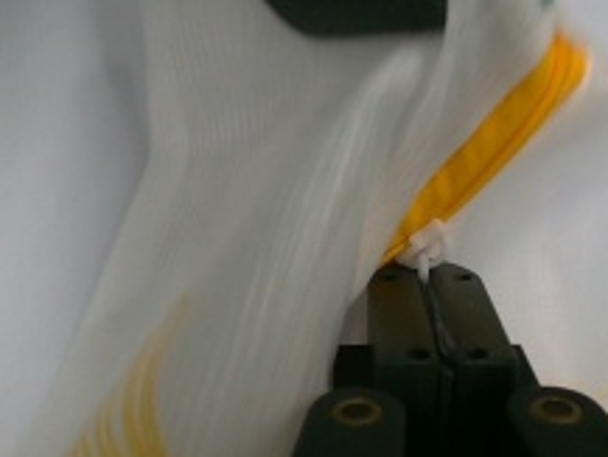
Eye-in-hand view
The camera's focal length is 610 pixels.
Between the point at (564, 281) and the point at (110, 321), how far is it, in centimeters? roughly 10.0 cm
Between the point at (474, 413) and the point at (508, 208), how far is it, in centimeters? roughly 7.7 cm
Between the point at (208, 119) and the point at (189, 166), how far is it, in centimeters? roughly 0.8 cm
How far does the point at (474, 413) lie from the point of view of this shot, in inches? roughly 2.7 in
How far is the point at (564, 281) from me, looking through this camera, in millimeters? roughly 138 mm
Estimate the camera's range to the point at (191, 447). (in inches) roughly 3.5 in
